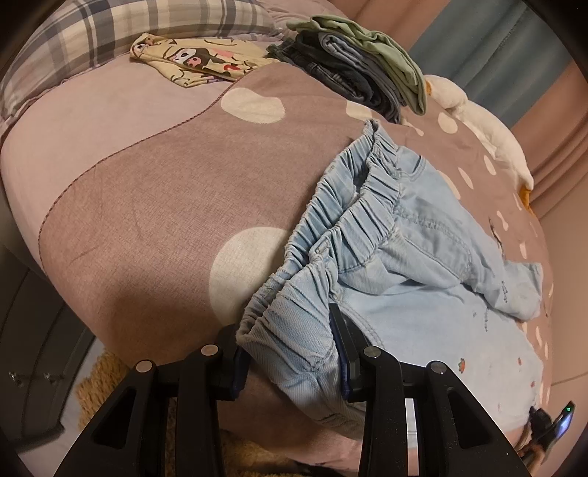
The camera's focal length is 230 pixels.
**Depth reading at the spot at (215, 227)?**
11.5 centimeters

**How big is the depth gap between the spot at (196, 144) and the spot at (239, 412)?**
5.5 centimeters

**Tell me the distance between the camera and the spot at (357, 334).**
8.6 centimeters

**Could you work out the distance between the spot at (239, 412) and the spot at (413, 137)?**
46.2 centimeters

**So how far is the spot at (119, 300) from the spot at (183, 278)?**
3.5 centimeters

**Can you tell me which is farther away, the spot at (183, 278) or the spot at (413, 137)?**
The spot at (413, 137)

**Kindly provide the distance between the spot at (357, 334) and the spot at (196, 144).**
15.3 centimeters

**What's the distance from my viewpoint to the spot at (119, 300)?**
8.1 centimeters

